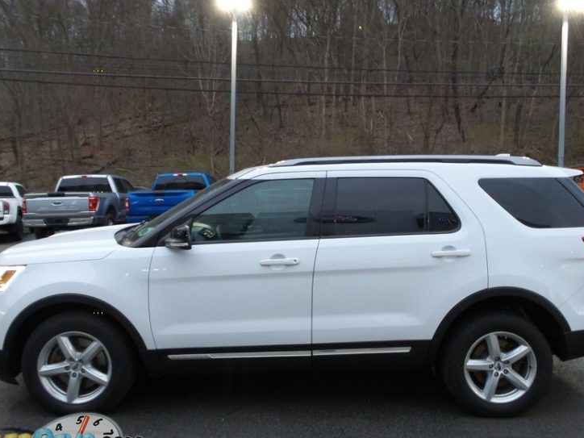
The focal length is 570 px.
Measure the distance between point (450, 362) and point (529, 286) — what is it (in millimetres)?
781

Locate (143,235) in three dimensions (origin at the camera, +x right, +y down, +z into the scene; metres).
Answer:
(-1.11, 0.12, 4.35)

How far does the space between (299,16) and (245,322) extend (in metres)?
33.9

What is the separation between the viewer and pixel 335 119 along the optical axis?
35649mm

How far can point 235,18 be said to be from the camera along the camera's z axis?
64.9ft

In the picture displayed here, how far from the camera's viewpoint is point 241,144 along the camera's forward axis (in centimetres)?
3599

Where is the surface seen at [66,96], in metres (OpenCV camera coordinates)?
(-13.40, -7.32, 34.46)

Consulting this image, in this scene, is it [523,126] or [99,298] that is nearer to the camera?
[99,298]

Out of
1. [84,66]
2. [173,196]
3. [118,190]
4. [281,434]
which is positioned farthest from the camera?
[84,66]

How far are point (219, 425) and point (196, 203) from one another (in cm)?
160

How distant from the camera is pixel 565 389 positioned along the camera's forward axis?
15.2ft

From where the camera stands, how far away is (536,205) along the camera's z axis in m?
4.22

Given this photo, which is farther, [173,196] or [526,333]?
[173,196]

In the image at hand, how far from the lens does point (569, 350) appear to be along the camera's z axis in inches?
161

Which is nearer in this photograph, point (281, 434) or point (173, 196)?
point (281, 434)

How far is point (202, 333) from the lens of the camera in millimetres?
4069

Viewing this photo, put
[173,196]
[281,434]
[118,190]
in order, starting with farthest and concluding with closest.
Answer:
[118,190] > [173,196] > [281,434]

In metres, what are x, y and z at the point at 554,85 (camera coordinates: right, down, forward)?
(15.51, -7.90, 32.78)

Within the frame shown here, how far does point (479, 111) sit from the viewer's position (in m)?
36.1

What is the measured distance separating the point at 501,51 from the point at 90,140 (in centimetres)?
2661

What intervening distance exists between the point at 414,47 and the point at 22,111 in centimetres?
2424

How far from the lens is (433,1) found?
113ft

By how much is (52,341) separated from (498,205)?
337cm
